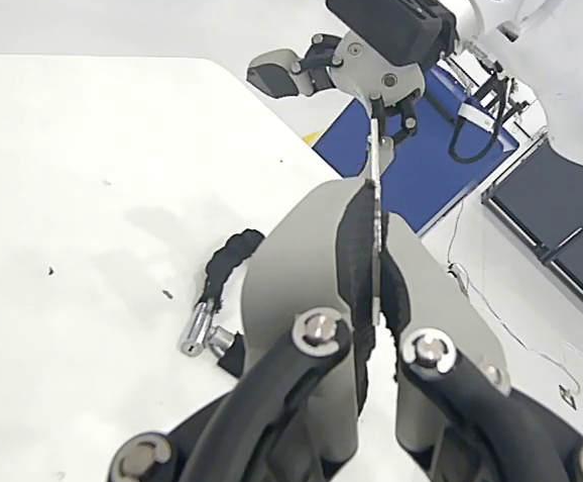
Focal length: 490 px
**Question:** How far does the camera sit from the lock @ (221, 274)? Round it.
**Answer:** 48 cm

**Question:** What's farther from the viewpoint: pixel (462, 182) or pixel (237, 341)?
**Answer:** pixel (462, 182)

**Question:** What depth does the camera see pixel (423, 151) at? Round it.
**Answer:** 129 cm

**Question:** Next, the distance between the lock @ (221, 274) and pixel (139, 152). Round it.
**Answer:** 19 cm

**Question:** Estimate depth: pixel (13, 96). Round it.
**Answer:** 50 cm

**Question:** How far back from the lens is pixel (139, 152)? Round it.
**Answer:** 57 cm

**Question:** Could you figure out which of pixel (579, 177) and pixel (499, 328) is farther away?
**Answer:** pixel (579, 177)

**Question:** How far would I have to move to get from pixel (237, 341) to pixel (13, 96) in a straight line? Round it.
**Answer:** 33 cm

